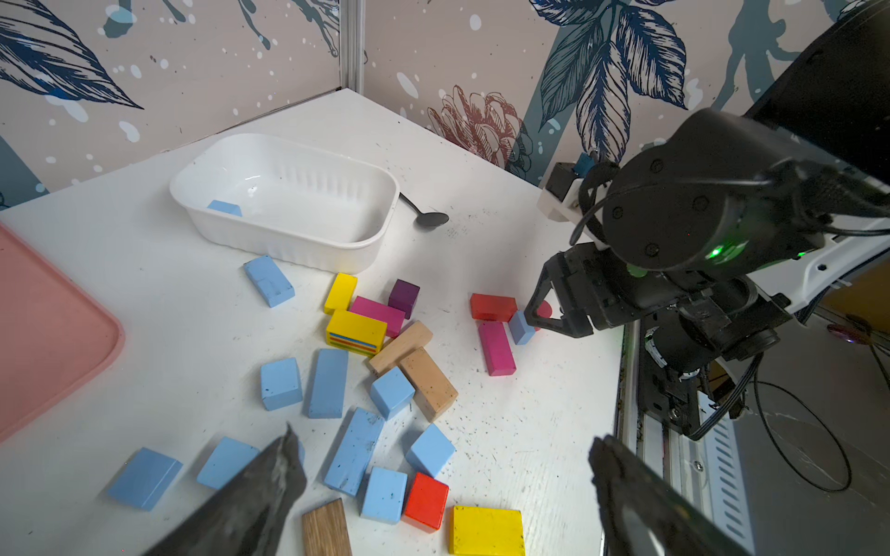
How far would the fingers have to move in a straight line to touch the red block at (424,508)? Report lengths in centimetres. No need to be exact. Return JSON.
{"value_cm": 19}

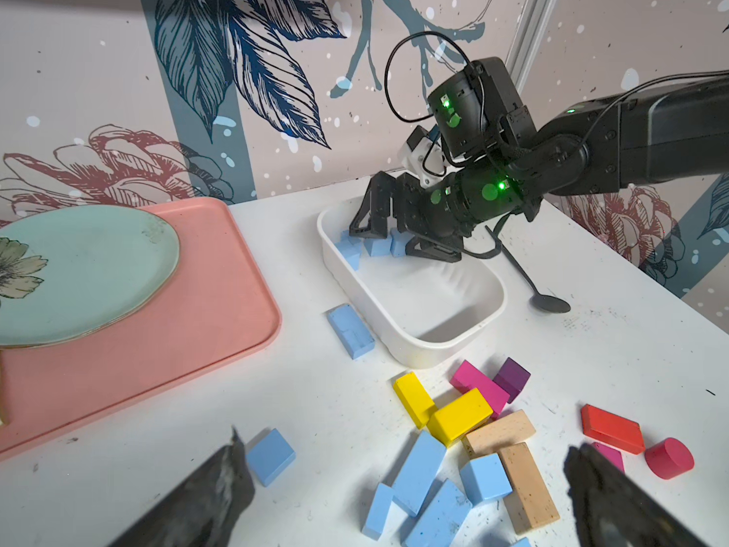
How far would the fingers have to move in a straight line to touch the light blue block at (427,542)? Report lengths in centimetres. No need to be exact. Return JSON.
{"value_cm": 22}

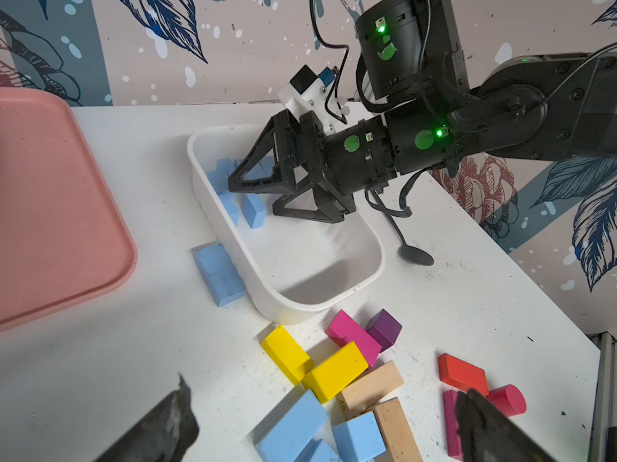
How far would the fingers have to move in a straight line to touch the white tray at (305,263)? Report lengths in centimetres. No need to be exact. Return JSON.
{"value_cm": 27}

